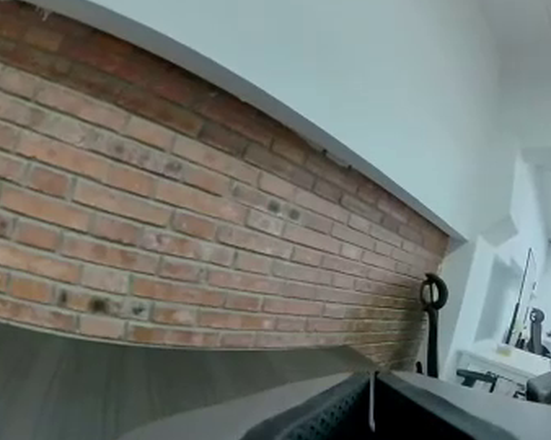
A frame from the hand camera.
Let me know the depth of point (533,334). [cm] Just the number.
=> 132.9
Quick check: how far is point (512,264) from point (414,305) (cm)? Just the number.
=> 161.1
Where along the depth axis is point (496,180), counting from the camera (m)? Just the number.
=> 1.023
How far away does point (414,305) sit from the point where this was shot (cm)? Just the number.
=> 110.2
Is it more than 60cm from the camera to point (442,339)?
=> Yes
